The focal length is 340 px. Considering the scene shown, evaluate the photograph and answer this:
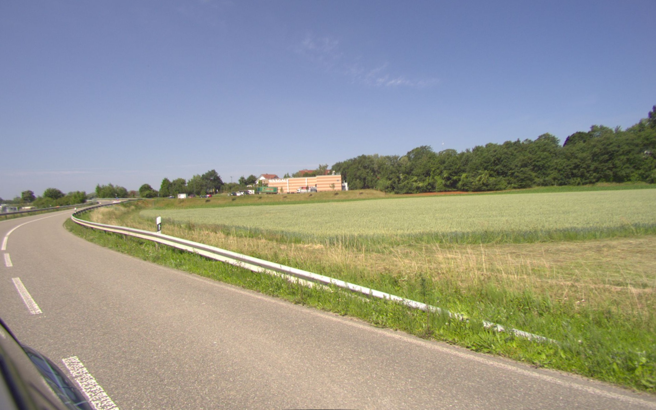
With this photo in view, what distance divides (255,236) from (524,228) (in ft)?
48.2

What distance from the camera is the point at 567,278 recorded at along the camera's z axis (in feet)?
30.3

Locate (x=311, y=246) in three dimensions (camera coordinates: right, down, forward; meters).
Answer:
(-0.55, 2.07, 16.85)

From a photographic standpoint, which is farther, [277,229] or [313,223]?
[313,223]

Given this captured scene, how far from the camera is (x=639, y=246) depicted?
14.1 metres

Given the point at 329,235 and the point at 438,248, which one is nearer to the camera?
the point at 438,248

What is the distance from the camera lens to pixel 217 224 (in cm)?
2670

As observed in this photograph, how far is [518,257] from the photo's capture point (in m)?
12.8

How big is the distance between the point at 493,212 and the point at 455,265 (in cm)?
1876

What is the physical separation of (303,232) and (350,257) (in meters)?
6.45

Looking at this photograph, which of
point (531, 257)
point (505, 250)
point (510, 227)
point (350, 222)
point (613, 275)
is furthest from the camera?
point (350, 222)

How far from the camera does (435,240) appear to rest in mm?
16291

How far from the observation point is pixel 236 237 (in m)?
21.8

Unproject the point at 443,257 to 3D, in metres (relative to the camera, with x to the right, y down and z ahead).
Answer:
(4.70, 2.01, 13.24)

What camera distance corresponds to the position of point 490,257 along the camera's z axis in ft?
42.8

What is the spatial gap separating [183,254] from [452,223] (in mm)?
14894

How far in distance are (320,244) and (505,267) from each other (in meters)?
8.24

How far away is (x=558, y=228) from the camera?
675 inches

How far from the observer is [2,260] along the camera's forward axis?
1041cm

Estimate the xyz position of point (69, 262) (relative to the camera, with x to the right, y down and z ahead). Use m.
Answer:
(-7.39, 1.67, 9.93)

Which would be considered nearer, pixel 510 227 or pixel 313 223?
pixel 510 227

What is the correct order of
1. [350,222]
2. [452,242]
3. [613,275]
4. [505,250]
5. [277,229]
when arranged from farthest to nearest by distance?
[350,222] → [277,229] → [452,242] → [505,250] → [613,275]

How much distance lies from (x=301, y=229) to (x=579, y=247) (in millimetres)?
13445
